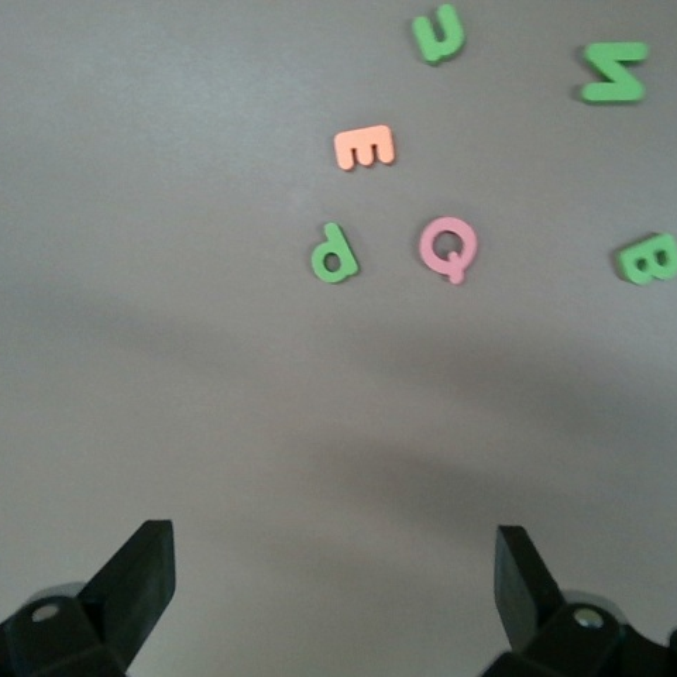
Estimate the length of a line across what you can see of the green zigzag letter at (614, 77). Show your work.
True size ≈ 3.1 cm
Edge pixels: (614, 43), (614, 102)
Size in pixels = 102 - 43 = 59 px
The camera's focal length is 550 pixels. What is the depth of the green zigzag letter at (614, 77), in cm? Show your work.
Distance = focal length × true size / size in pixels = 550 × 3.1 / 59 = 28.9 cm
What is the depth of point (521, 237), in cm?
32.2
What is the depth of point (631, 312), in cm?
32.9
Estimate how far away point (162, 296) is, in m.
0.34
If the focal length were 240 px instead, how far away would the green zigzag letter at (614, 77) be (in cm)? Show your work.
Distance = focal length × true size / size in pixels = 240 × 3.1 / 59 = 12.6 cm
